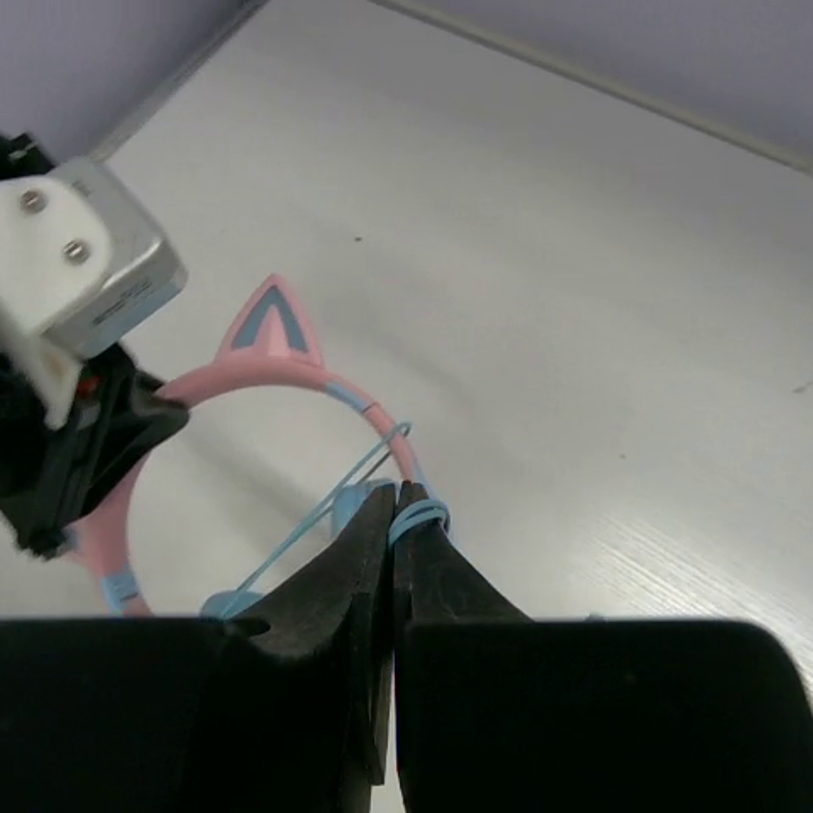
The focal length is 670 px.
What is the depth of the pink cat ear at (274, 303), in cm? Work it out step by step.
True size: about 3.9 cm
Edges: (270, 354), (277, 275)
Size in the image = sqrt((277 - 270)^2 + (354 - 275)^2) = 79 px
Depth = focal length * true size / size in the image = 670 * 3.9 / 79 = 33.1 cm
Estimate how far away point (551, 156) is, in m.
0.593
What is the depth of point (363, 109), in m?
0.640
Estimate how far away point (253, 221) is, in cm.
59.9
